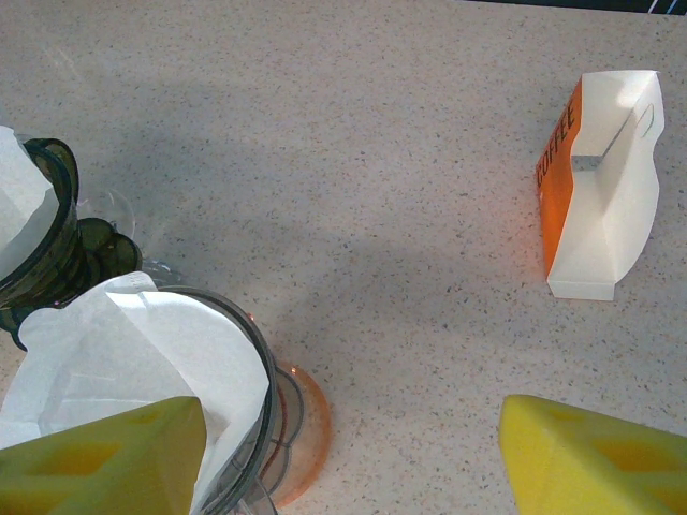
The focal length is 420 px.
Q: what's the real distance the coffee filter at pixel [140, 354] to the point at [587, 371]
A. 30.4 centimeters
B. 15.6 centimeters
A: A. 30.4 centimeters
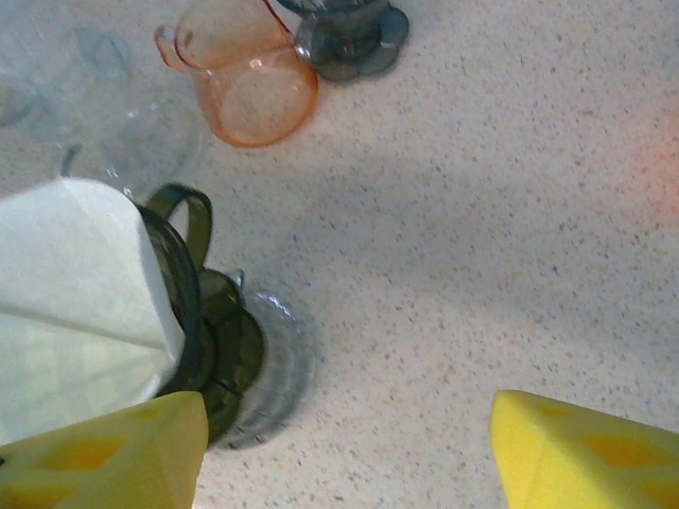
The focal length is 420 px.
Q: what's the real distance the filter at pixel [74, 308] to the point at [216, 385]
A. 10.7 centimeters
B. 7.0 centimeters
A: B. 7.0 centimeters
